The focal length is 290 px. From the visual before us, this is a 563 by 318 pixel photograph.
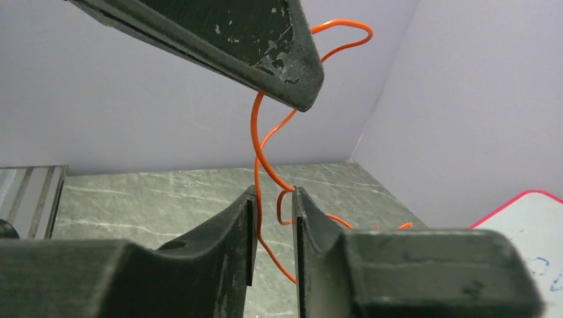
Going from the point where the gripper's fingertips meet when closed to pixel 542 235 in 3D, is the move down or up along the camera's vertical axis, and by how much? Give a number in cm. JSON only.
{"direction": "down", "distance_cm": 9.8}

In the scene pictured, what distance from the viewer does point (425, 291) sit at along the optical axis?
0.097 ft

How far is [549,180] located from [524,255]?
0.152 meters

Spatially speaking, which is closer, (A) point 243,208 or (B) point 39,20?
(A) point 243,208

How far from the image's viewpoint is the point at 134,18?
0.066 metres

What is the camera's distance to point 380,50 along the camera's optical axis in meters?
0.709

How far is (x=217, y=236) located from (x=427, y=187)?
68.5 centimetres

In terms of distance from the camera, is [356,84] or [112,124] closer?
[112,124]

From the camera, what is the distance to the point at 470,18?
58.4cm

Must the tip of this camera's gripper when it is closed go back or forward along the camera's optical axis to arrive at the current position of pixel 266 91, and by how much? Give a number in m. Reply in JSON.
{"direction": "back", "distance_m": 0.069}

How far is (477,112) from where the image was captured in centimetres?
57.5

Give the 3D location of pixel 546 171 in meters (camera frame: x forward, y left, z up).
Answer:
(0.483, -0.440, -0.023)

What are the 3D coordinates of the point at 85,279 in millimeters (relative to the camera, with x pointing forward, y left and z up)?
(31, 22, -13)

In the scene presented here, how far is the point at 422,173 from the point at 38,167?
786 millimetres

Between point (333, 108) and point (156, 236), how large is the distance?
50.4 cm

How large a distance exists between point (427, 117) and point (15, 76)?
776mm

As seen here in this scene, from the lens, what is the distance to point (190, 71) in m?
0.535

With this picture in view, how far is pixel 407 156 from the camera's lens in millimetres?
717

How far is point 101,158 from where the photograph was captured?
549 millimetres

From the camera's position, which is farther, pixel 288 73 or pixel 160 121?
pixel 160 121

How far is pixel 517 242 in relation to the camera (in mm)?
434

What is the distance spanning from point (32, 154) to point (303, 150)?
1.843ft

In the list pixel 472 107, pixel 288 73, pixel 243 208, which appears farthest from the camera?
pixel 472 107

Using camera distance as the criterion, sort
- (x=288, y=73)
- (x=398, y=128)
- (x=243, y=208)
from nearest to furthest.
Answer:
(x=288, y=73)
(x=243, y=208)
(x=398, y=128)

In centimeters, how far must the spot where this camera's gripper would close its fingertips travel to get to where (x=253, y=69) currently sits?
8.4

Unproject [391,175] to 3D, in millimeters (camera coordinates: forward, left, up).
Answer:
(761, -277, -48)

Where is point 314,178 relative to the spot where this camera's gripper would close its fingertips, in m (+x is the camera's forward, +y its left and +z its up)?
(0.571, -0.075, -0.034)
